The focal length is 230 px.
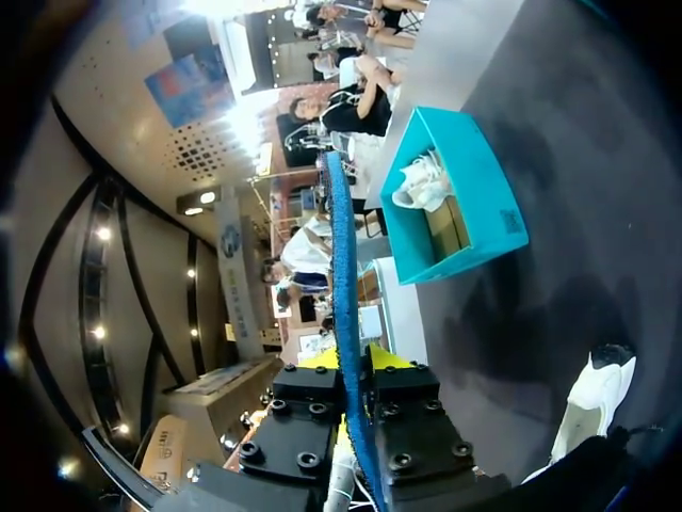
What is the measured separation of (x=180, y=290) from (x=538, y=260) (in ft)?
22.001

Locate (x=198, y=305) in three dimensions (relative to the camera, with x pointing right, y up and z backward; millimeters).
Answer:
(-4579, -1256, -5267)

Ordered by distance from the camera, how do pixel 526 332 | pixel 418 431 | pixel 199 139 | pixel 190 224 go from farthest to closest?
1. pixel 190 224
2. pixel 199 139
3. pixel 526 332
4. pixel 418 431

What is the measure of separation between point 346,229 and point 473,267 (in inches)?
19.09

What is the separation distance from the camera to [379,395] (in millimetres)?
73

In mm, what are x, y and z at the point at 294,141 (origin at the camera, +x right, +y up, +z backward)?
(-1646, 3229, -5212)

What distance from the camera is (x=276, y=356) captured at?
21.136 ft

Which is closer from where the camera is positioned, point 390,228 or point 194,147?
point 390,228

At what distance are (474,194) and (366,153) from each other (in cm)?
385.0

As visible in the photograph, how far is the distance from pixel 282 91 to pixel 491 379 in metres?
5.768

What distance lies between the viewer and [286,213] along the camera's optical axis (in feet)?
20.982

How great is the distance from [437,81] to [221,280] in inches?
277.57

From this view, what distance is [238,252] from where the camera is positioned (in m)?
5.892

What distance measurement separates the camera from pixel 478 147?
13.25 inches

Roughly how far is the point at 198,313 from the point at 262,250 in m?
2.844

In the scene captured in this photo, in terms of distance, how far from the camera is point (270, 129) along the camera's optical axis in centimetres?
462.4

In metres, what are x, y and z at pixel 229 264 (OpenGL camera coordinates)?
(-3.726, -0.048, -5.860)

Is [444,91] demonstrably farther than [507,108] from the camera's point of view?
Yes

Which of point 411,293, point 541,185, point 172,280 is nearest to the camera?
point 541,185

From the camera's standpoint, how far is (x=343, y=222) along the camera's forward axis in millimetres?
90

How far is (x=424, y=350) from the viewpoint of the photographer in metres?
1.272

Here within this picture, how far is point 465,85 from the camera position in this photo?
0.344 meters

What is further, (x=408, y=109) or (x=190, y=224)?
(x=190, y=224)
